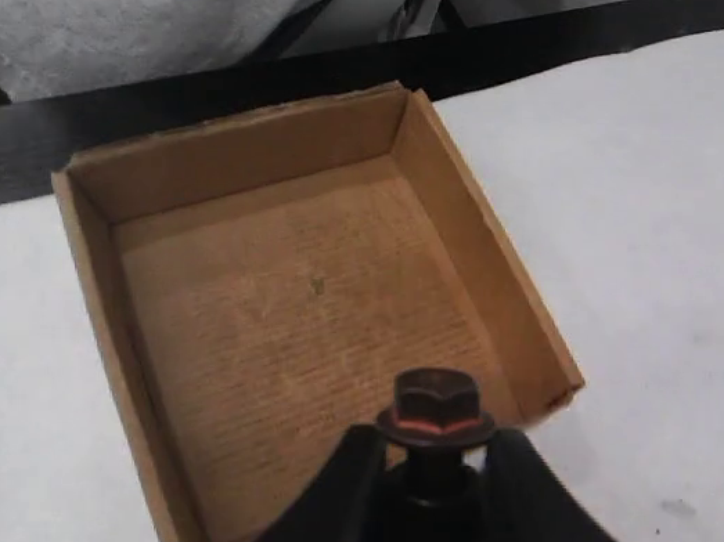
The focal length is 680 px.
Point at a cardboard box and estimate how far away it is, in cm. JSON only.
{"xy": [284, 256], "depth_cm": 30.5}
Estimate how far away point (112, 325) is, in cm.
24.3
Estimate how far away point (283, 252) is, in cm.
30.6
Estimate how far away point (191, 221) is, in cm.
30.5
